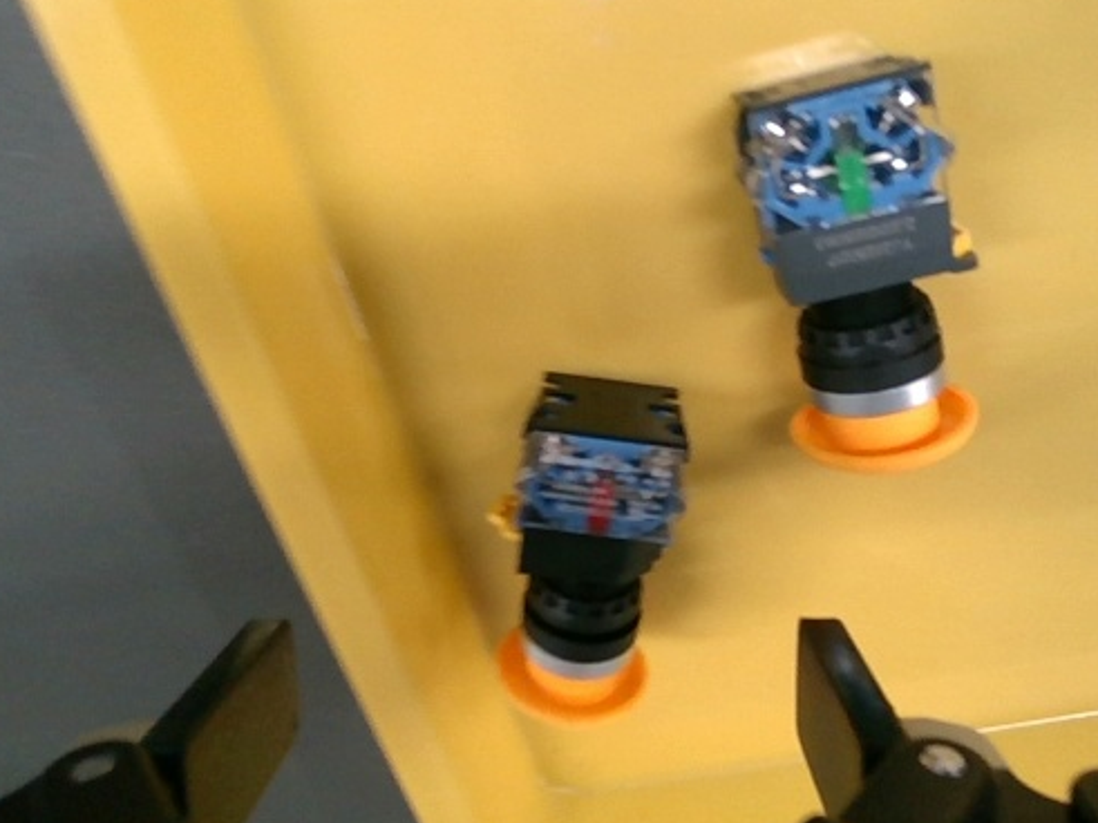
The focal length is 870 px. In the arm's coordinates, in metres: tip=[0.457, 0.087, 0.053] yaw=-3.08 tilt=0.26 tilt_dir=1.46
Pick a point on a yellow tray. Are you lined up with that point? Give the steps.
Yellow tray: at (396, 61)
Going straight down, the gripper lands at: (541, 564)
Error right in the image ≈ -0.028 m
Error up in the image ≈ 0.106 m
Image right, in the arm's axes = (cos(yaw), sin(yaw)) = (cos(-3.08), sin(-3.08)) = (-0.998, -0.062)
Image up, in the arm's axes = (-sin(yaw), cos(yaw)) = (0.062, -0.998)
Move = error right * image right + error up * image up = -0.028 * (-0.998, -0.062) + 0.106 * (0.062, -0.998) = (0.035, -0.104) m
New position = tip + move = (0.457, 0.087) + (0.035, -0.104) = (0.492, -0.017) m
Distance to move = sqrt(0.035^2 + (-0.104)^2) = 0.110 m
Lined up (within 0.02 m)? 0.110 >= 0.02, so no
